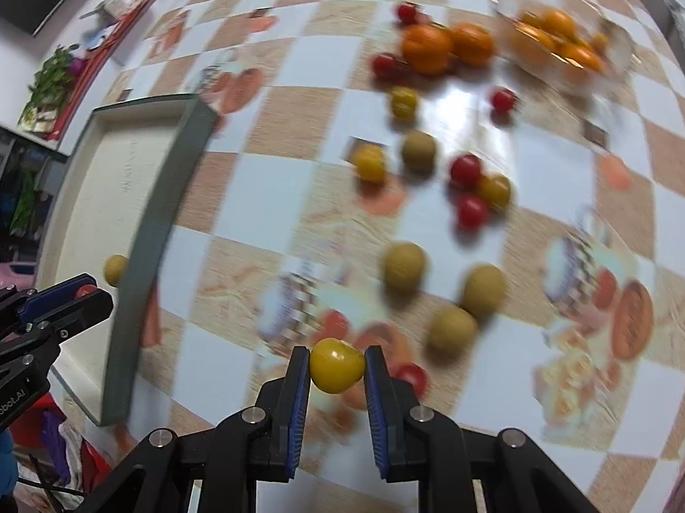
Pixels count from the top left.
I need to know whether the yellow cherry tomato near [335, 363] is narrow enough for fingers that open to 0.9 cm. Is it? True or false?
false
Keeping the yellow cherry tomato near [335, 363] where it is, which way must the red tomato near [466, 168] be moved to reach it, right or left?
left
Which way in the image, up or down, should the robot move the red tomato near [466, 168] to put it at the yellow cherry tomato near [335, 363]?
down
